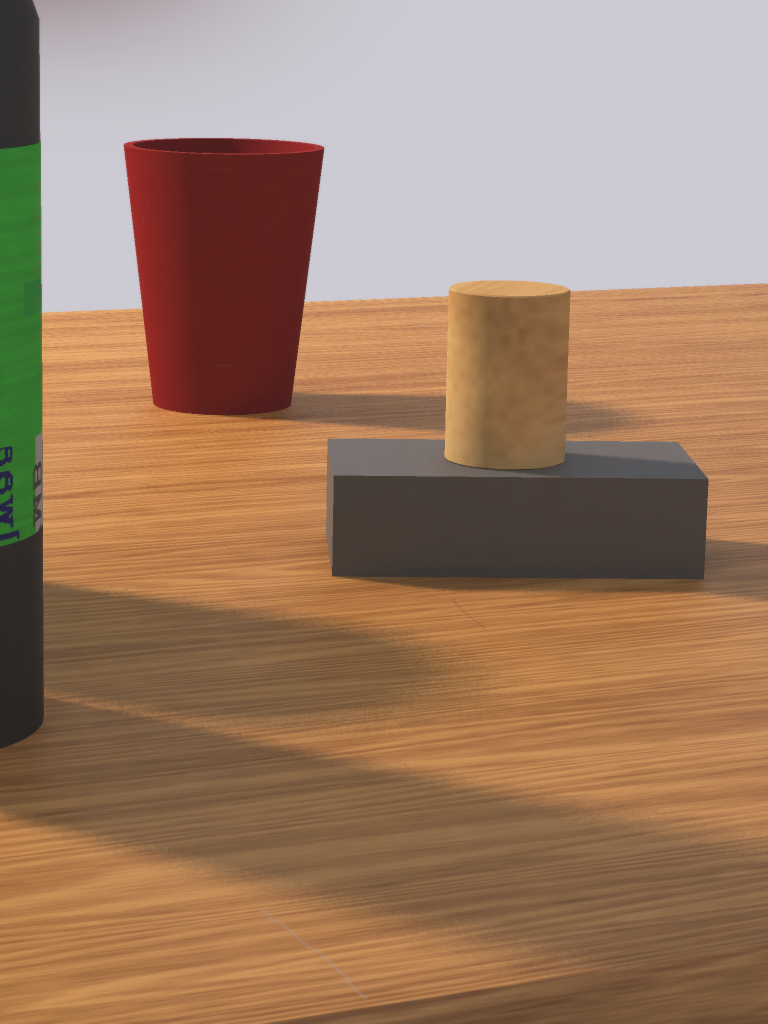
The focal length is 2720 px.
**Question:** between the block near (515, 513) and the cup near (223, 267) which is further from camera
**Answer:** cup

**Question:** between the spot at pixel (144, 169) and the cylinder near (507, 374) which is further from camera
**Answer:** spot at pixel (144, 169)

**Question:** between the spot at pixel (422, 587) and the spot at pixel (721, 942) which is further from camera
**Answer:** spot at pixel (422, 587)

